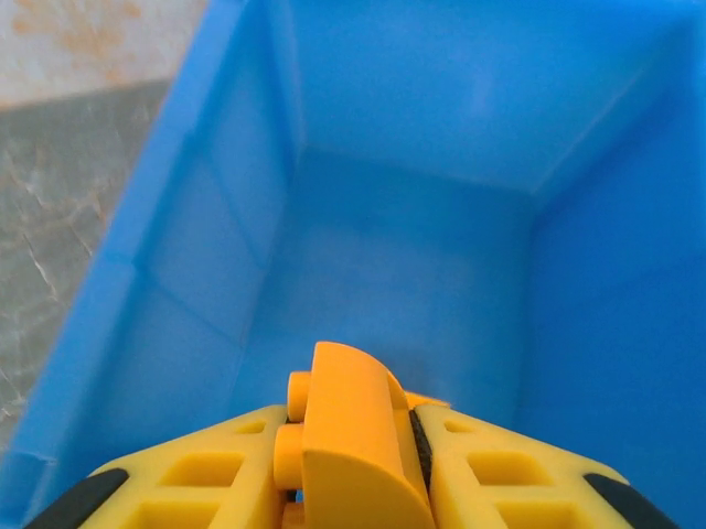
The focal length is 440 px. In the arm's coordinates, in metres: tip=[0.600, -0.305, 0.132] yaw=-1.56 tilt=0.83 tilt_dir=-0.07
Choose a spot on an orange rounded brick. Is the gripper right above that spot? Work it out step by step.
Orange rounded brick: at (343, 390)
Going straight down, the gripper lands at: (353, 426)
Offset right in the image ≈ -0.003 m
Offset up in the image ≈ 0.005 m
Image right, in the arm's axes = (cos(yaw), sin(yaw)) = (cos(-1.56), sin(-1.56)) = (0.011, -1.000)
Image up, in the arm's axes = (-sin(yaw), cos(yaw)) = (1.000, 0.011)
Move = offset right × image right + offset up × image up = -0.003 × (0.011, -1.000) + 0.005 × (1.000, 0.011) = (0.005, 0.003) m
New position = tip + move = (0.600, -0.305) + (0.005, 0.003) = (0.605, -0.302) m
Length of the move = √(0.005² + 0.003²) = 0.006 m
Lined up (within 0.02 m)? 0.006 < 0.02, so yes
